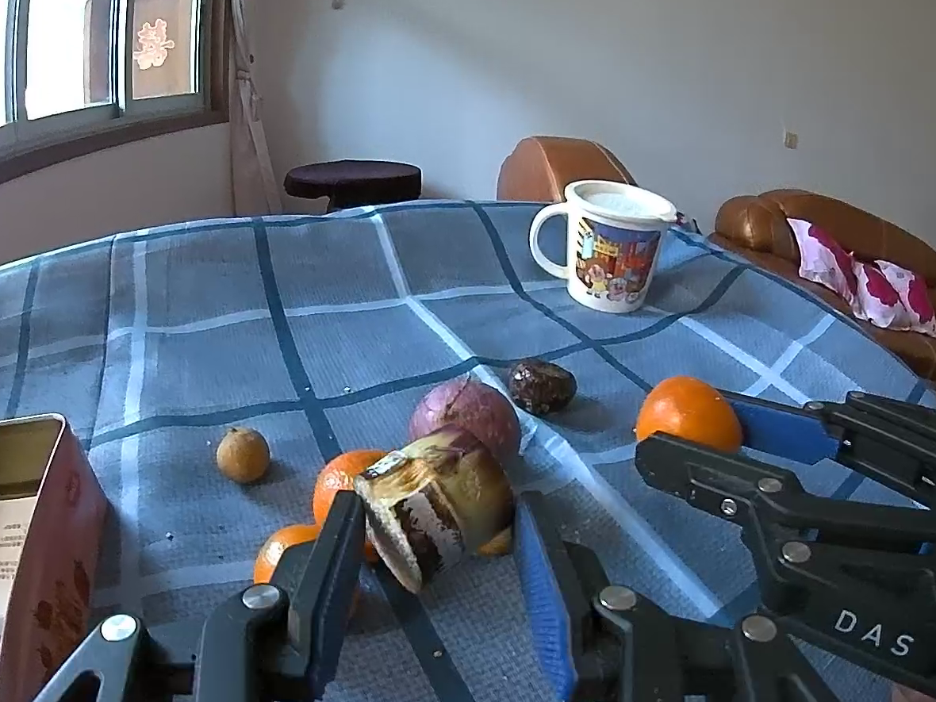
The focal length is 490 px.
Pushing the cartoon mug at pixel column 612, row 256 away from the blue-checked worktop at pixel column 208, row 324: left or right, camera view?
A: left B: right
B
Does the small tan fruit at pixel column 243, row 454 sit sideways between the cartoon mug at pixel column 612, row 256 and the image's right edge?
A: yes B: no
B
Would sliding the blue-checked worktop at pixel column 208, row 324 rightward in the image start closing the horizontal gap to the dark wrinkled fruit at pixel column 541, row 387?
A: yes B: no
A
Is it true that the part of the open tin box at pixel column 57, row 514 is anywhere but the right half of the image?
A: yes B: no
A
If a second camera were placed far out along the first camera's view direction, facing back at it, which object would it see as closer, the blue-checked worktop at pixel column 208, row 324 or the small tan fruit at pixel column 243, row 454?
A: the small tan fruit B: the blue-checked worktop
B
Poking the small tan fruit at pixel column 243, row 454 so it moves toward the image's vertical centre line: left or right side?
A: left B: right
A
